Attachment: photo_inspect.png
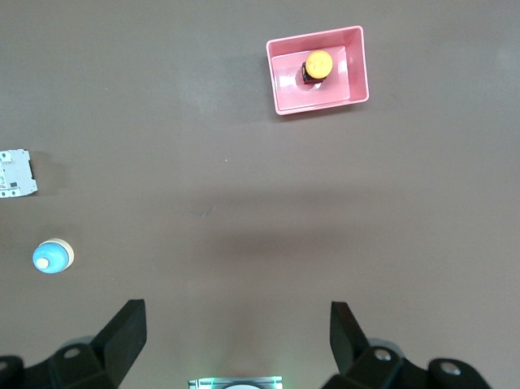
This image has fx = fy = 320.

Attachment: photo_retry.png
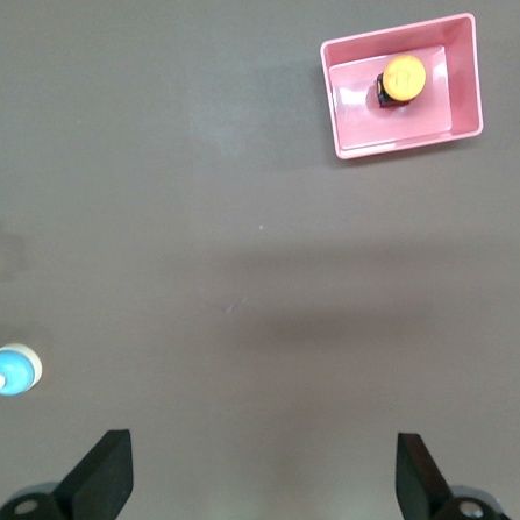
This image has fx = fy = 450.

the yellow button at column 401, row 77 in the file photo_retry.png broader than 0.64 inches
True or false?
True.
